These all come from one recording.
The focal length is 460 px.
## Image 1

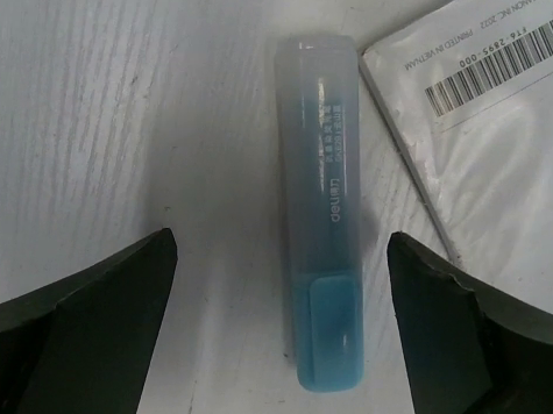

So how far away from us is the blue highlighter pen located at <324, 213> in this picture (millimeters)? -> 143
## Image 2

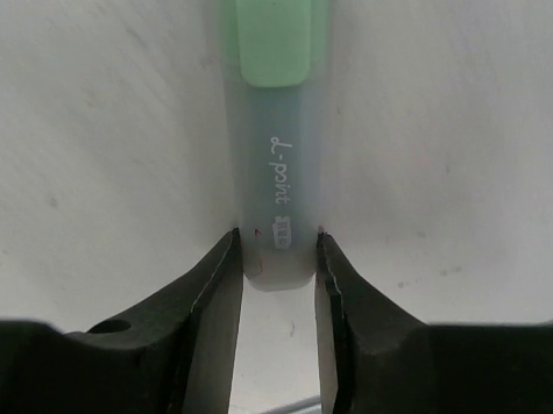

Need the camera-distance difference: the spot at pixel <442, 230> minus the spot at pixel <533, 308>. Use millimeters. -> -30
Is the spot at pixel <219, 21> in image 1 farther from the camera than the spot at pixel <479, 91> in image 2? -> yes
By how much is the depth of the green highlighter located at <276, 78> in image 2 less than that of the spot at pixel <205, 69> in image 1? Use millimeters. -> 38
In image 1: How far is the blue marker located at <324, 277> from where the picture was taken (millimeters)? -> 144
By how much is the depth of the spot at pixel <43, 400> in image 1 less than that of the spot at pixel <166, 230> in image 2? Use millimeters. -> 68
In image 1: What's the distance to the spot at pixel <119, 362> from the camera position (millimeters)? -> 109
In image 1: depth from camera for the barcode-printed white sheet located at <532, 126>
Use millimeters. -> 147
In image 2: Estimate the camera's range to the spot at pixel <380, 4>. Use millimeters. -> 100
